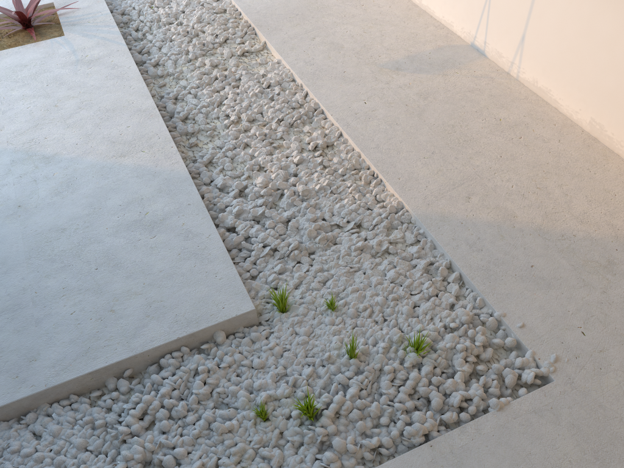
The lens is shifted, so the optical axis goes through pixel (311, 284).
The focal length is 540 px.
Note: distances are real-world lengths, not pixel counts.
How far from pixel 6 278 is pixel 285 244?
1137 mm

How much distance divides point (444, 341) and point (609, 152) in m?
1.42

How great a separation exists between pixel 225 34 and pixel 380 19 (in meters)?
1.03

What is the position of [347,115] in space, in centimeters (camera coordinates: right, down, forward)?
(19, -91, 288)

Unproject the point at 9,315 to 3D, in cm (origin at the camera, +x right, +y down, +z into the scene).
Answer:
(-115, 12, 205)

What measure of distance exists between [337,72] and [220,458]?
2.34m

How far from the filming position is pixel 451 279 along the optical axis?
2182mm

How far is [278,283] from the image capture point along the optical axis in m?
2.20

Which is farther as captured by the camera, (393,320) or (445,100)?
(445,100)

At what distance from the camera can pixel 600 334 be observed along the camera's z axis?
6.43 ft

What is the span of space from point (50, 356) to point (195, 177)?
45.4 inches

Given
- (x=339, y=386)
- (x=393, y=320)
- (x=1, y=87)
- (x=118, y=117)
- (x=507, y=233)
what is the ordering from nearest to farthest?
(x=339, y=386)
(x=393, y=320)
(x=507, y=233)
(x=118, y=117)
(x=1, y=87)

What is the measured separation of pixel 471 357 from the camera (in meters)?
1.93

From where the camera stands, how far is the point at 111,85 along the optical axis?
3062mm

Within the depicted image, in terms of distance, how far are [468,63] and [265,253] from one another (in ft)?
6.05

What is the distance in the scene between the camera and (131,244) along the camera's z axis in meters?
2.26

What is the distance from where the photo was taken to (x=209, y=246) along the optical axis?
224 cm

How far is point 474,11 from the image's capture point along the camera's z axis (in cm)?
316

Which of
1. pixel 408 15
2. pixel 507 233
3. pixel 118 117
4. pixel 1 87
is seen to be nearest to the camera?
pixel 507 233

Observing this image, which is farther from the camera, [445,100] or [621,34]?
[445,100]

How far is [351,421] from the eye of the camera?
1817 mm

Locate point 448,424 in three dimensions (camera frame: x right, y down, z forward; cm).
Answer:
(46, 47, 182)

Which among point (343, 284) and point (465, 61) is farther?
point (465, 61)
